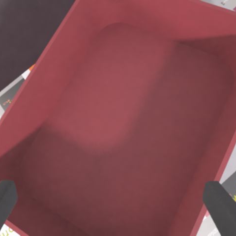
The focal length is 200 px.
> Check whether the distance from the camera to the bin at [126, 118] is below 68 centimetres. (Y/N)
Y.
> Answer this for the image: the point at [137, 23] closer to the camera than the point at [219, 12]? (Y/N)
N.
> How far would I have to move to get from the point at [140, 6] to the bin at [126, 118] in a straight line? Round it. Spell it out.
Sixteen centimetres.
